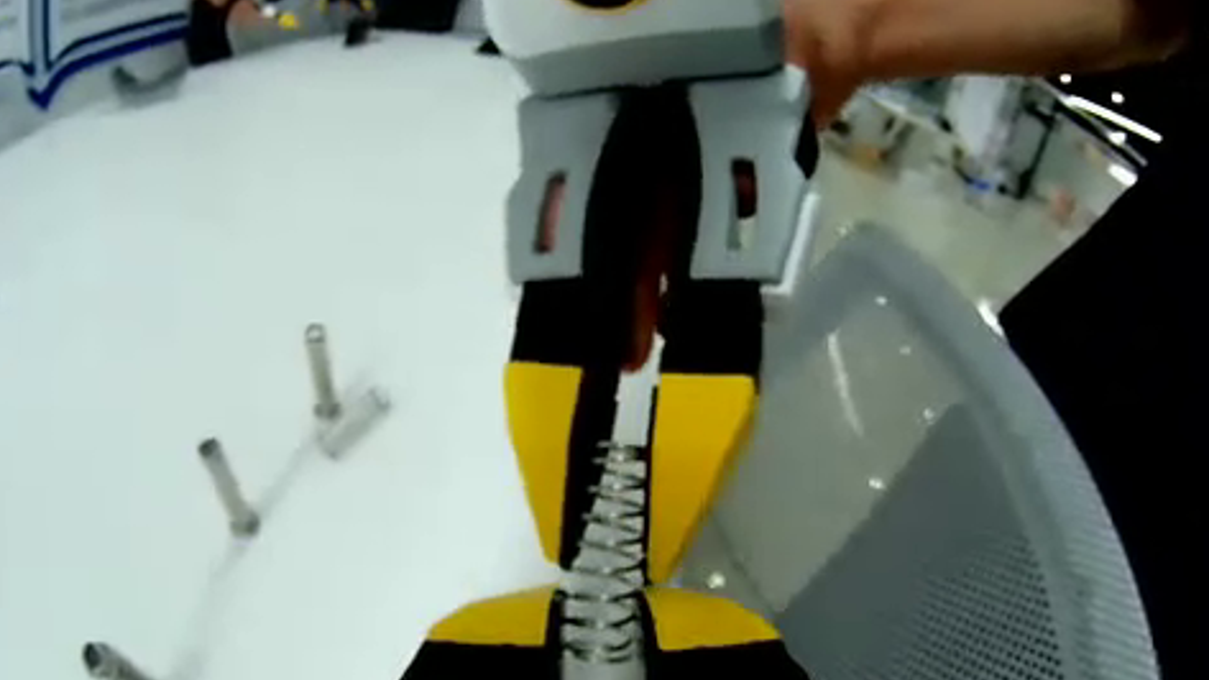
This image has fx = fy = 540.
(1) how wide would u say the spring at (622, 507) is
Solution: 1.5 cm.
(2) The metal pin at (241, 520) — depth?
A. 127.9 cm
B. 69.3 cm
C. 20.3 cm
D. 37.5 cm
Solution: C
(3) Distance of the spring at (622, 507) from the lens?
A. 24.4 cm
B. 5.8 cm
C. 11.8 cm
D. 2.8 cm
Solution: C
